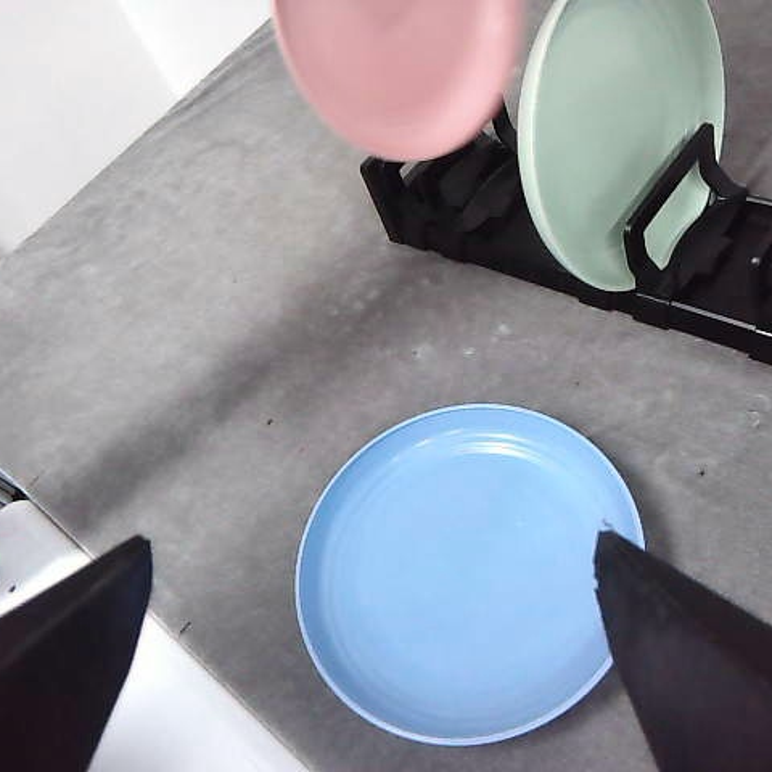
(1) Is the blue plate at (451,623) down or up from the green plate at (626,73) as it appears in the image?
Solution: down
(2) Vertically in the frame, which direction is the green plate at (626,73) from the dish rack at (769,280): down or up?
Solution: up
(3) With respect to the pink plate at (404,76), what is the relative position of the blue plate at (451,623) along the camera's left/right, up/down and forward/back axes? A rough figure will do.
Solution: 27 mm right, 296 mm down and 22 mm forward
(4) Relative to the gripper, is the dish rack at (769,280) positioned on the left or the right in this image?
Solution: right
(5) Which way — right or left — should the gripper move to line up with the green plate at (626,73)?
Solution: right
